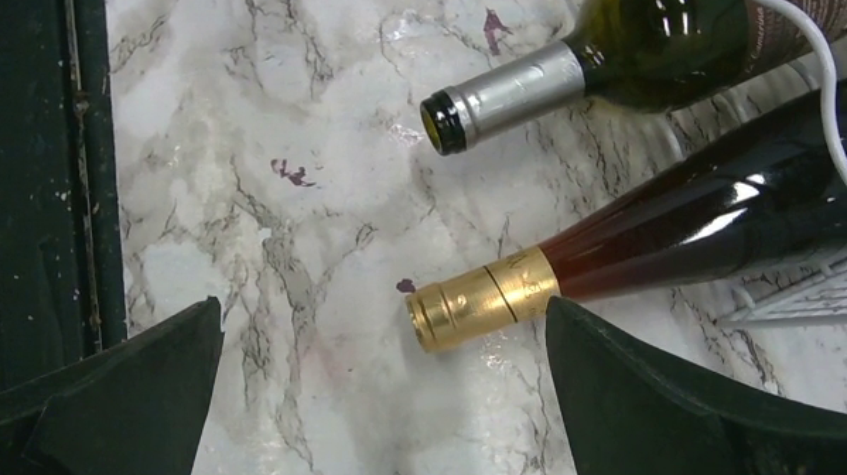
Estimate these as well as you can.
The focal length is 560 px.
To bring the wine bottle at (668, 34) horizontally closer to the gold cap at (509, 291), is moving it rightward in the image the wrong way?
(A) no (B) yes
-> B
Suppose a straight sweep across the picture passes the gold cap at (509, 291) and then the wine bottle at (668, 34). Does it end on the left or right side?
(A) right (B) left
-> A
